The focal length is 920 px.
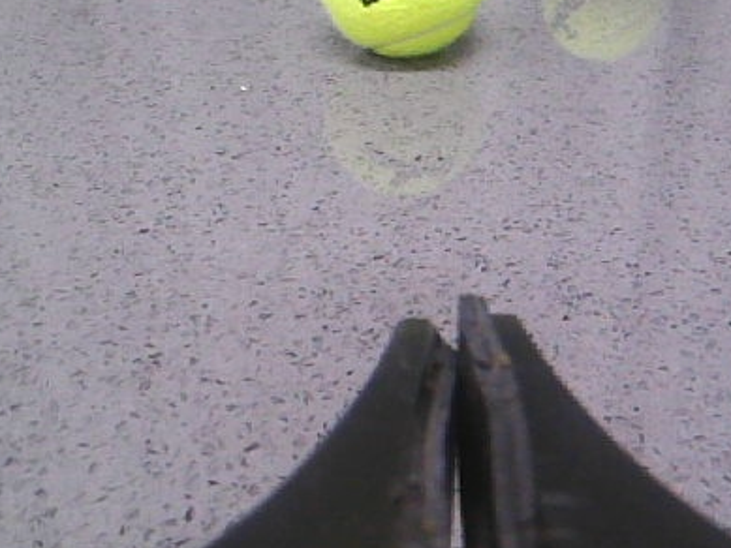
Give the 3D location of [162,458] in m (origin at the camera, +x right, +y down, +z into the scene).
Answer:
(-0.041, 0.037, 0.199)

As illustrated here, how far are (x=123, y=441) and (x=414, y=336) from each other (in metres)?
0.109

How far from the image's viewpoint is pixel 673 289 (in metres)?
0.238

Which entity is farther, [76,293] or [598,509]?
[76,293]

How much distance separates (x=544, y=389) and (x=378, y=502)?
2.7cm

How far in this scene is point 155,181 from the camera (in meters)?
0.294

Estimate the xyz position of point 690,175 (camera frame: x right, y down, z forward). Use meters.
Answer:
(0.104, -0.031, 0.286)

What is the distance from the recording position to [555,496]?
0.078m

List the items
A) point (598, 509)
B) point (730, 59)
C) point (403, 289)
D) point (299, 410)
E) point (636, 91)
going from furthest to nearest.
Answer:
point (730, 59), point (636, 91), point (403, 289), point (299, 410), point (598, 509)

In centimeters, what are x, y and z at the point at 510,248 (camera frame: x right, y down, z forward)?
(4.0, -0.7, 25.6)

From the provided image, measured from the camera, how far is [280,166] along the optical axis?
0.300 metres

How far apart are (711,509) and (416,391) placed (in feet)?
0.350

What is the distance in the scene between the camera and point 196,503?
189 mm

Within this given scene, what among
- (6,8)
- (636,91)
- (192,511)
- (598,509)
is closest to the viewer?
(598,509)

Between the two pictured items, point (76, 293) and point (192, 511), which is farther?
point (76, 293)

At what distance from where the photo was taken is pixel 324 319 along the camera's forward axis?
23.3 centimetres

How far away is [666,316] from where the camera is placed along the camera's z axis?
22.9 cm

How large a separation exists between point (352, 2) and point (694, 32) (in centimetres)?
15.8

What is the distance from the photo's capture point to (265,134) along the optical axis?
319 millimetres

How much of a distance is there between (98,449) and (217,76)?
7.67 inches

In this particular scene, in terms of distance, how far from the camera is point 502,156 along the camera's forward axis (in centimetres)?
30.0

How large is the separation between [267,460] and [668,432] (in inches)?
3.32

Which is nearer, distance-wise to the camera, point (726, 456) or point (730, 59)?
point (726, 456)
